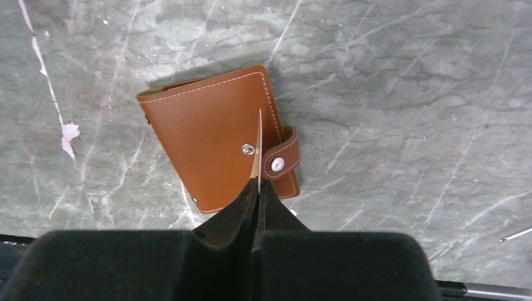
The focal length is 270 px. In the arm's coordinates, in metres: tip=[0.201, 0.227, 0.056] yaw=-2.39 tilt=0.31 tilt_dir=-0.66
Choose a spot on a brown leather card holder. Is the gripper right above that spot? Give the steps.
Brown leather card holder: pixel (202, 111)
Where the gripper would land: (262, 165)
Offset right in the picture ~ -0.036 m
Offset up in the picture ~ 0.028 m
Picture right, in the arm's axes = (cos(yaw), sin(yaw)) = (cos(-2.39), sin(-2.39)) = (-0.731, -0.683)
Picture up, in the arm's axes = (-sin(yaw), cos(yaw)) = (0.683, -0.731)
Move = offset right * picture right + offset up * picture up = -0.036 * (-0.731, -0.683) + 0.028 * (0.683, -0.731) = (0.045, 0.004) m
Target = tip + move = (0.201, 0.227) + (0.045, 0.004) = (0.246, 0.231) m
Length of the move = sqrt(0.045**2 + 0.004**2) = 0.045 m
Lined up (within 0.02 m)? 0.045 >= 0.02, so no
